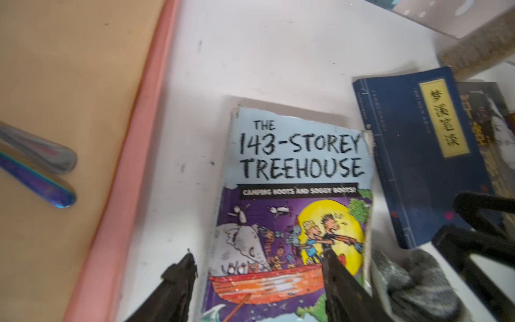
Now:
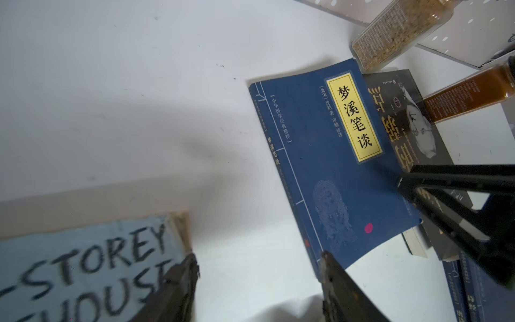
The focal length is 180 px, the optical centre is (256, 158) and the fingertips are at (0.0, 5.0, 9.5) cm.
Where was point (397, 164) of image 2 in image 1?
[482, 166]
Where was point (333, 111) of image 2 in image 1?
[423, 110]
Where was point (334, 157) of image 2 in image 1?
[423, 150]
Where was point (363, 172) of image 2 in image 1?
[448, 167]
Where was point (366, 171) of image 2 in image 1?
[452, 167]
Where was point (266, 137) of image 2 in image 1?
[364, 123]
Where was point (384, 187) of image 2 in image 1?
[467, 184]
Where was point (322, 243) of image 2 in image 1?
[409, 217]
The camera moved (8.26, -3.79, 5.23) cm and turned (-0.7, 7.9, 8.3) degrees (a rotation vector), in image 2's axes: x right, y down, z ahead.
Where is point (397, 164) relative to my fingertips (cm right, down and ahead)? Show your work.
In image 1: (482, 166)
Lens distortion: small
With the camera's turn undone = (482, 166) rotated by (0.7, -7.9, -8.3) degrees = (426, 136)
Parallax in x = 426 - 397 = 29 px
Pixels from centre = 426 - 256 = 170 px
Depth = (focal length * move right - pixels from centre * move ahead) / parallax = (180 * 8.26 - 170 * 5.23) / 29 = (1486.8 - 889.1) / 29 = 597.7 / 29 = 20.6 cm
Right of the camera = (x - centre x) * depth / focal length = (397 - 256) * 20.6 / 180 = 16.1 cm
Down from the camera = (y - centre y) * depth / focal length = (164 - 158) * 20.6 / 180 = 0.7 cm
From the fingertips = (right, down, depth) - fingertips = (16.1, 0.7, 20.6) - (0.0, 5.0, 9.5) = (16.1, -4.3, 11.1) cm
Is that point where the fingertips would close? no
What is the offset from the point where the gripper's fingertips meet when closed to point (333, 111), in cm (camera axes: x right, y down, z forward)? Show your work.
In image 1: (423, 110)
Lens distortion: small
With the camera's turn undone = (423, 110) rotated by (0.7, -7.9, -8.3) degrees = (375, 93)
Parallax in x = 375 - 333 = 42 px
Pixels from centre = 375 - 256 = 119 px
Depth = (focal length * move right - pixels from centre * move ahead) / parallax = (180 * 8.26 - 119 * 5.23) / 42 = (1486.8 - 622.37) / 42 = 864.43 / 42 = 20.6 cm
Right of the camera: about 8.8 cm
Down from the camera: about -5.1 cm
From the fingertips = (right, down, depth) - fingertips = (8.8, -5.1, 20.6) - (0.0, 5.0, 9.5) = (8.8, -10.1, 11.1) cm
Is that point where the fingertips would close? no
